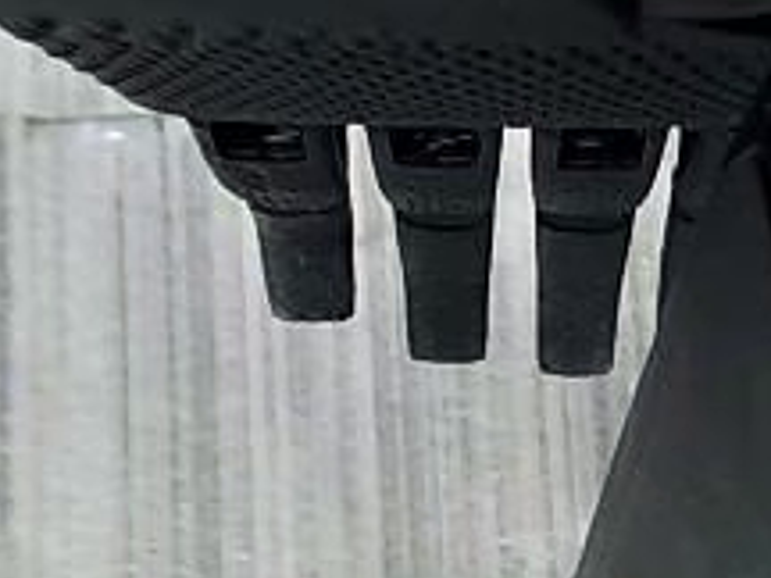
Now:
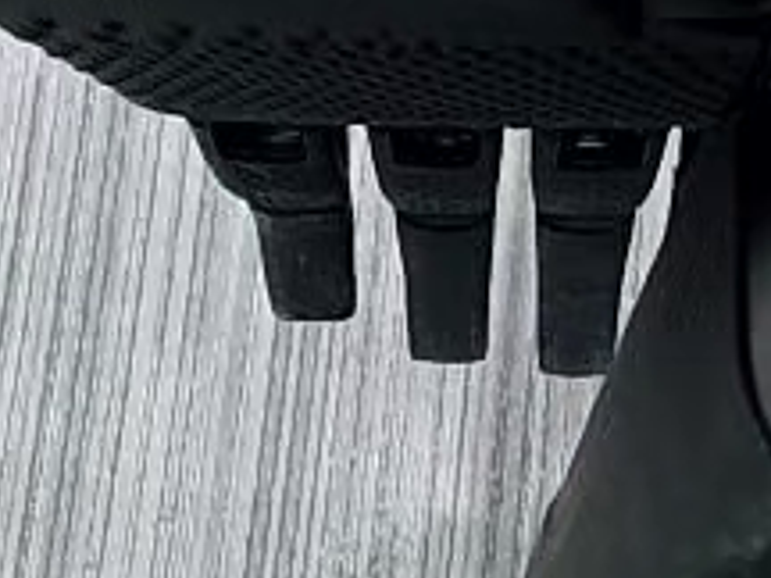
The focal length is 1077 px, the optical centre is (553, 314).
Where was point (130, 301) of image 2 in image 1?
[237, 389]
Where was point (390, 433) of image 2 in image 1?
[501, 470]
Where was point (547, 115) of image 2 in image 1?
on the gripper
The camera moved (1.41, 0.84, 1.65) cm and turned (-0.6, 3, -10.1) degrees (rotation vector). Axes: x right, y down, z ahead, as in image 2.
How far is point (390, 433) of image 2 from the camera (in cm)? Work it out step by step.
Same point in image 1: (501, 470)
Lens distortion: small
Corrected for the turn = (501, 470) rotated by (0.6, -3, 10.1) degrees = (419, 443)
Shift in x = 419 − 390 = 29 px
Pixels from centre = 419 − 553 = -134 px
Depth = (focal length × move right − pixels from centre × move ahead) / shift = (1077 × 1.41 − (-134) × 1.65) / 29 = (1518.57 − (-221.1)) / 29 = 1739.67 / 29 = 60.0 cm
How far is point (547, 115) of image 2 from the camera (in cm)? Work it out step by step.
Same point in image 1: it moves with the camera, so can't triangulate
Depth ≈ 8.2 cm
